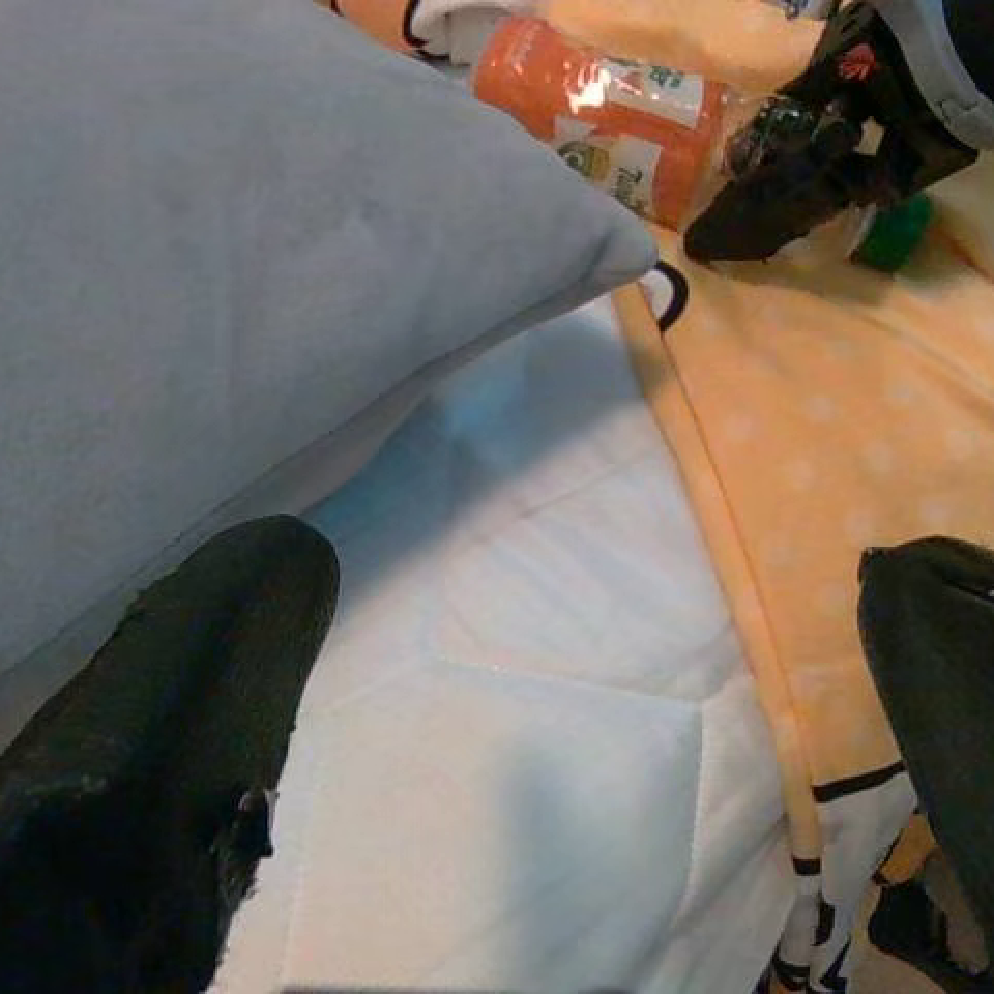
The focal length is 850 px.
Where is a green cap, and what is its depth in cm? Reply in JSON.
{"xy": [895, 230], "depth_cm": 31.6}
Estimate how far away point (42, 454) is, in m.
0.17
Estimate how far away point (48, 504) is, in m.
0.17
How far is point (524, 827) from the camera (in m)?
0.26
